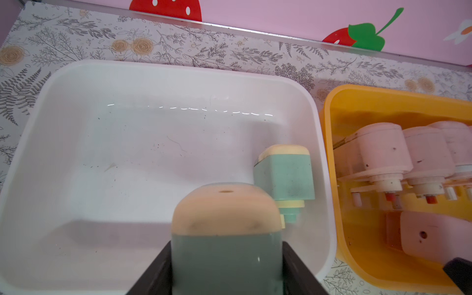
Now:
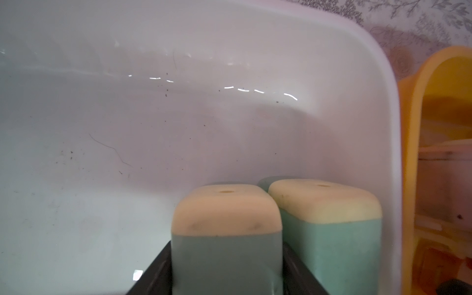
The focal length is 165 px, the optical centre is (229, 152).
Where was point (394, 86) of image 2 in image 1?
[312, 102]
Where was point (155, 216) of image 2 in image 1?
[197, 179]
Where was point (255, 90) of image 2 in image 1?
[251, 113]
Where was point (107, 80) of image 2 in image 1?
[177, 111]
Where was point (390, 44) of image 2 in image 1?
[332, 88]
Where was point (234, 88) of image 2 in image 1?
[240, 112]
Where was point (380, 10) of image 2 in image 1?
[323, 71]
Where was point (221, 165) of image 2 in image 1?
[233, 152]
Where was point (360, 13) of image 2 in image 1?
[310, 74]
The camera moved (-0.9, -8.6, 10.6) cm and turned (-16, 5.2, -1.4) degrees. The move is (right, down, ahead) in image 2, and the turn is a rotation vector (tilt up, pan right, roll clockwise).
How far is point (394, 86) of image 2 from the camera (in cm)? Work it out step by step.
In image 1: (312, 102)
Lens distortion: small
With the camera's turn undone = (312, 102) rotated by (16, -5.2, 1.4) degrees = (305, 51)
Parallax in x = 305 − 394 = -89 px
Pixels from centre = 305 − 229 = 76 px
Depth = (focal length × move right − pixels from centre × move ahead) / parallax = (165 × (-0.9) − 76 × 10.6) / (-89) = (-148.5 − 805.6) / (-89) = -954.1 / (-89) = 10.7 cm
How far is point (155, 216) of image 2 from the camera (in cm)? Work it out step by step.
In image 1: (197, 179)
Lens distortion: small
With the camera's turn undone = (197, 179) rotated by (16, -5.2, 1.4) degrees = (181, 132)
Parallax in y = 132 − 216 = -84 px
Pixels from centre = 132 − 152 = -20 px
Depth = (focal length × move down − pixels from centre × move ahead) / parallax = (165 × (-8.6) − (-20) × 10.6) / (-84) = (-1419 − (-212)) / (-84) = -1207 / (-84) = 14.4 cm
